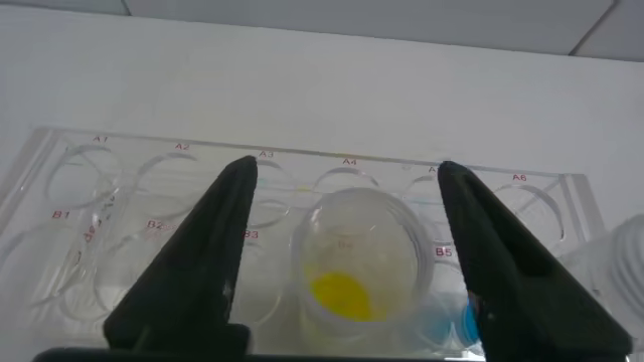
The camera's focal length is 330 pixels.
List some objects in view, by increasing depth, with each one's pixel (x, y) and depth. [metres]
1. clear plastic cup: [363, 260], 0.132 m
2. clear plastic cup: [426, 333], 0.172 m
3. clear acrylic rack: [31, 275], 0.179 m

